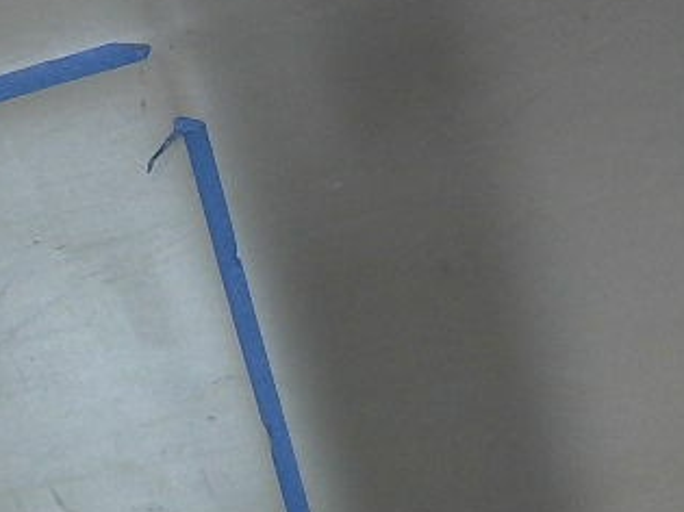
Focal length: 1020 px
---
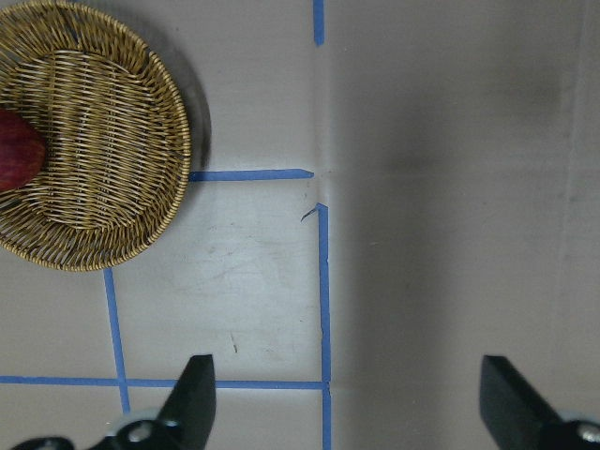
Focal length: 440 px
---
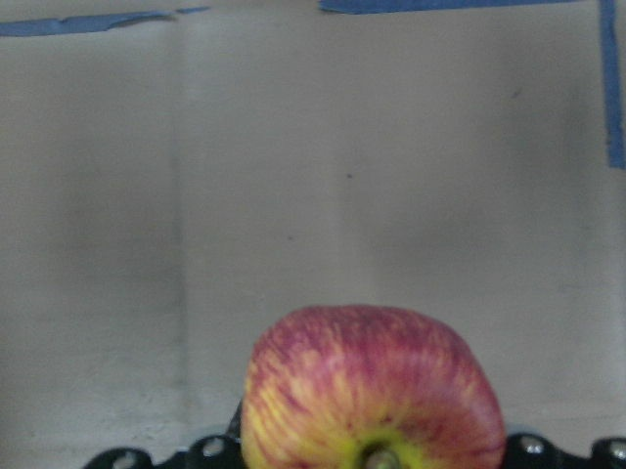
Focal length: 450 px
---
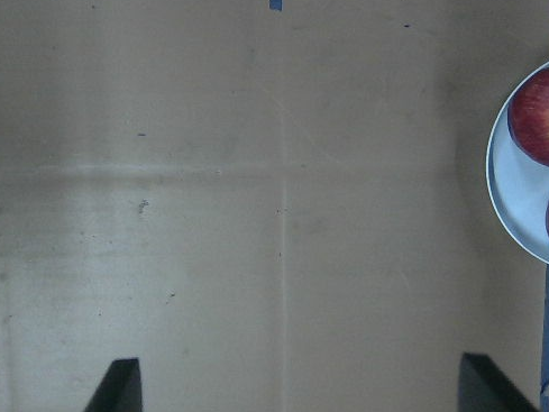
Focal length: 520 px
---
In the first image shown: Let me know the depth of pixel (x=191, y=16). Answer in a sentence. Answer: The camera is 39.2cm from pixel (x=191, y=16).
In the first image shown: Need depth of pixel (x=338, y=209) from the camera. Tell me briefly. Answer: 41.4cm, roughly.
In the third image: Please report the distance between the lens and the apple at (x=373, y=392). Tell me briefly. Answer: Looks like 9.9cm.
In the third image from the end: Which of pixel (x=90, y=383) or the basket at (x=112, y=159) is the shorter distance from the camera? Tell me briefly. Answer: Closer: the basket at (x=112, y=159)
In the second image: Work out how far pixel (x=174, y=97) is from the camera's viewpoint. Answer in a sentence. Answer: The depth is 38.8cm.
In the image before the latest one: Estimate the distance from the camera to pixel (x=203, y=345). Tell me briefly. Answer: Roughly 25.3cm.
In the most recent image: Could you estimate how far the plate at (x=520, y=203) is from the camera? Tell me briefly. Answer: Roughly 43.6cm from the viewpoint.
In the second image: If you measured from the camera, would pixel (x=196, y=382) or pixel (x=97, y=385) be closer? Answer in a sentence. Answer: Pixel (x=196, y=382) is the nearer one.
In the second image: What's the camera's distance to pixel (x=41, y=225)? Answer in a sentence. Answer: Its depth is about 45.2cm.
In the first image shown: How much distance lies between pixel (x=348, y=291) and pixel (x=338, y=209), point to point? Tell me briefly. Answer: Looks like 3.5cm.
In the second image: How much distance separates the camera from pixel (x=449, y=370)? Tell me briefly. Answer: Maybe 46.7cm.
